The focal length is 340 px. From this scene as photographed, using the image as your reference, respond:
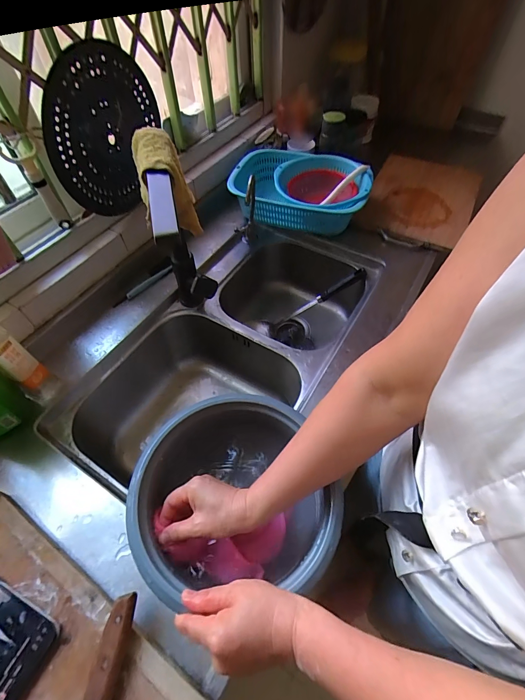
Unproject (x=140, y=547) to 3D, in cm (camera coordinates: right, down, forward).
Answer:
(-13.6, 22.0, 37.5)

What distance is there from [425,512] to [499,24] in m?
1.372

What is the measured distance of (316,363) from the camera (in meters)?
0.690

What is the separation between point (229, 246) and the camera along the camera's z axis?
2.902 feet

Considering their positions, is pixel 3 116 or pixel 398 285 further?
pixel 398 285

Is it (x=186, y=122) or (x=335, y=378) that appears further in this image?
(x=186, y=122)

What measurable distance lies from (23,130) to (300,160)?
2.104ft

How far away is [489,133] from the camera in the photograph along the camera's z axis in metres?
1.135

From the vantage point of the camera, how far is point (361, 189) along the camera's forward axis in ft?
2.653

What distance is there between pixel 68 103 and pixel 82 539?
0.655 metres

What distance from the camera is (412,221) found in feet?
2.889

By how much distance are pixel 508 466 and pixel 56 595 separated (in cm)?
52.2

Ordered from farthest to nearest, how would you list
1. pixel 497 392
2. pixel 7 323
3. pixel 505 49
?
1. pixel 505 49
2. pixel 7 323
3. pixel 497 392

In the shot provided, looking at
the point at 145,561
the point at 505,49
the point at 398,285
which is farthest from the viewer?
the point at 505,49

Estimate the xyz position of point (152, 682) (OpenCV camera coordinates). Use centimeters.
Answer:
(-12.3, 37.0, 37.4)

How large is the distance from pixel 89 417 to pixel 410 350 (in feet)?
2.277

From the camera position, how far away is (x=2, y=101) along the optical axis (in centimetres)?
47.1

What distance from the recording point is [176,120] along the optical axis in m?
0.722

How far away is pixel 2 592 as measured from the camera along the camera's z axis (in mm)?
415

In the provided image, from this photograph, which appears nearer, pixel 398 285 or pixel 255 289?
pixel 398 285

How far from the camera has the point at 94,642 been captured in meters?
0.397

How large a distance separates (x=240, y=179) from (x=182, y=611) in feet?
2.932

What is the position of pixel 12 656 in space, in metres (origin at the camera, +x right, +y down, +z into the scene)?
(-0.284, 0.348, 0.381)
